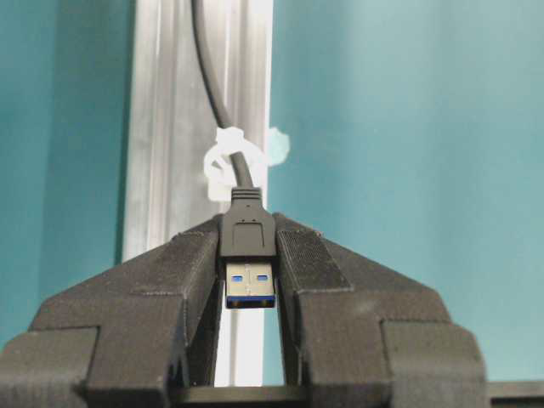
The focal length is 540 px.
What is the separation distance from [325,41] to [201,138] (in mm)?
82

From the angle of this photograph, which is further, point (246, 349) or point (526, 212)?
point (526, 212)

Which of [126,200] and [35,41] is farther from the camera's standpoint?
[35,41]

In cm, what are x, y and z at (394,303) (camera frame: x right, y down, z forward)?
(2.1, 1.6, 8.4)

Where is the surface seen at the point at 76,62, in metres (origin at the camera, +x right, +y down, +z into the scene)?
(-0.089, -0.066, 0.259)

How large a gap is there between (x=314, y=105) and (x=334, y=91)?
12 millimetres

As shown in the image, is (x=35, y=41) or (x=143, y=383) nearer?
(x=143, y=383)

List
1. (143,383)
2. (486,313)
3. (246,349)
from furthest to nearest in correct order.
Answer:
(486,313)
(246,349)
(143,383)

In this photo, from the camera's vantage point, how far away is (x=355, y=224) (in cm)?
25.8

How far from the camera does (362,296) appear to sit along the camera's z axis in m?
0.086

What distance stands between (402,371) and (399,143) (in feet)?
0.673

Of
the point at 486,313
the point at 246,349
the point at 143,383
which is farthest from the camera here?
the point at 486,313

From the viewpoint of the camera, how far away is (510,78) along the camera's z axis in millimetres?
269

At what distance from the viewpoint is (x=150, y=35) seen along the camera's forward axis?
9.57 inches

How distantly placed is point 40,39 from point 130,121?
7.1 centimetres

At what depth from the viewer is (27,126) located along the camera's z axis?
10.01 inches

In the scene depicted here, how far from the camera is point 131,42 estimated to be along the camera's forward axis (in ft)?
0.856

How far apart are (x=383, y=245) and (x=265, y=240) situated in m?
0.126

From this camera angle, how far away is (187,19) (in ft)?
0.815

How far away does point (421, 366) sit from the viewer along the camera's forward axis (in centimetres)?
7.1

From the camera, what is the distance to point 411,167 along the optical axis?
0.859 ft

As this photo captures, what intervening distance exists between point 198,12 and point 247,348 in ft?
0.496

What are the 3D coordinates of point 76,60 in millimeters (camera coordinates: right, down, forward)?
(-89, -67, 259)
